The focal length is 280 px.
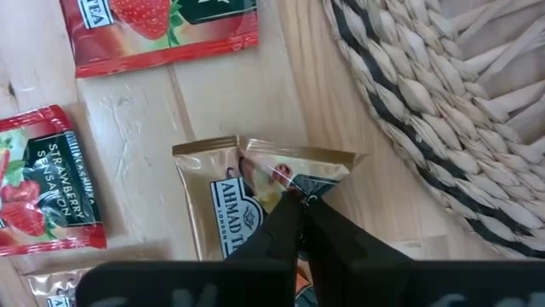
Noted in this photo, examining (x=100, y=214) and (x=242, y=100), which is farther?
(x=100, y=214)

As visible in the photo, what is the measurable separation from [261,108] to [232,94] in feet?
0.040

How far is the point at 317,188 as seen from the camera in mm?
97

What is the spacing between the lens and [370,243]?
6.6cm

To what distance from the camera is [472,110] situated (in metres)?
0.086

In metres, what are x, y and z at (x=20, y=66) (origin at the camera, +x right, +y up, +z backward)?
(-0.102, 0.036, -0.111)

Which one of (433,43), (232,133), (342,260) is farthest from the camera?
(232,133)

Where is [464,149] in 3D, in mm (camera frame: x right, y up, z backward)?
(63, 2, -90)

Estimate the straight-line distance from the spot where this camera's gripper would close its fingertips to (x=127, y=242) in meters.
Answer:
0.082

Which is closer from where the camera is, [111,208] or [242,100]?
[242,100]

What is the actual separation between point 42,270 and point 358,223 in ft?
0.512

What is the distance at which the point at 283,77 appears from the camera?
97mm

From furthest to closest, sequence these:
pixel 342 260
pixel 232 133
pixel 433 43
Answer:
1. pixel 232 133
2. pixel 433 43
3. pixel 342 260

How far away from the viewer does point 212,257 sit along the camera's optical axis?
0.355 ft

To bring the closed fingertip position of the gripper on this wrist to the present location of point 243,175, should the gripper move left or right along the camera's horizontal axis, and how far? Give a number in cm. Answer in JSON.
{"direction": "left", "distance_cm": 2.1}

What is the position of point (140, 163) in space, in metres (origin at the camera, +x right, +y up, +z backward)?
(-0.055, -0.003, -0.114)

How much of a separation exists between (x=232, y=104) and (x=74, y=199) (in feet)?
0.269

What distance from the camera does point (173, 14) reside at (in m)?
0.094

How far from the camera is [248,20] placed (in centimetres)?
9.1

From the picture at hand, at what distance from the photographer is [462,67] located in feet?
0.274

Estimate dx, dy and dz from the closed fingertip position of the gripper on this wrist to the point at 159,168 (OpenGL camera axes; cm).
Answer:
(-5.7, 1.3, -0.4)

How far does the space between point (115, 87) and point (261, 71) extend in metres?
0.059

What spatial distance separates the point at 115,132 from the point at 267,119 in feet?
0.208

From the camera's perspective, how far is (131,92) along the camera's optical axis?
0.107 metres

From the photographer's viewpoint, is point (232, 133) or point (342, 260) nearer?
point (342, 260)

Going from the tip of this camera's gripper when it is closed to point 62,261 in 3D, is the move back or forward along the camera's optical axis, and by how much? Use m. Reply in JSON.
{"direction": "forward", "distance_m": 0.025}

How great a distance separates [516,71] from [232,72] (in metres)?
0.089
